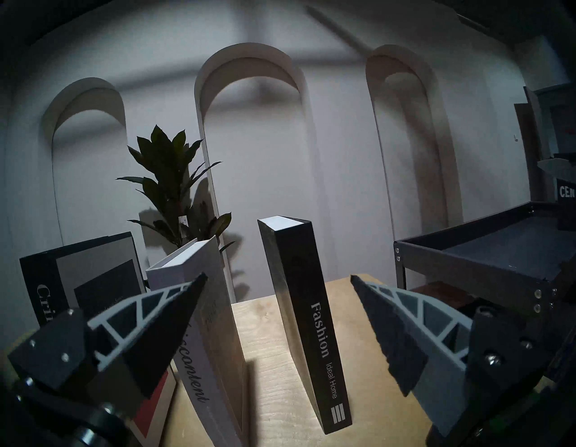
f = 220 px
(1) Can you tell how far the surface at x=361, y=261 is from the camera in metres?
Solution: 1.64
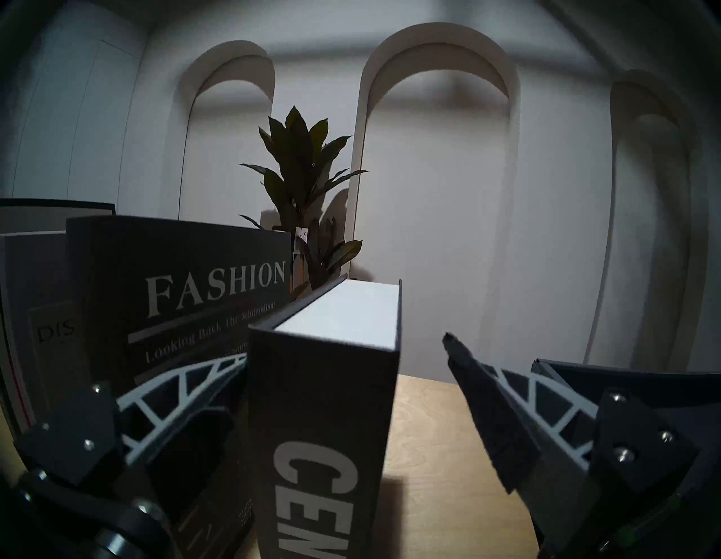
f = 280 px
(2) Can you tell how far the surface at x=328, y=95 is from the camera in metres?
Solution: 1.34
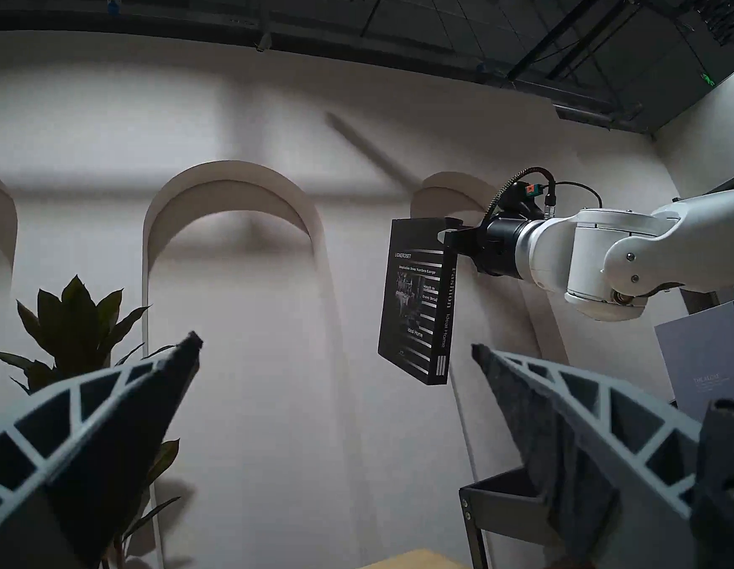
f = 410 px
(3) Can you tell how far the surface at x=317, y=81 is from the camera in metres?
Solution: 2.22
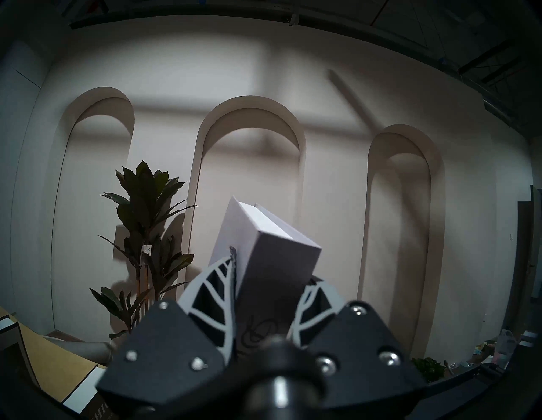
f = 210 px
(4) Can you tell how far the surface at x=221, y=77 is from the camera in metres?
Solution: 1.48
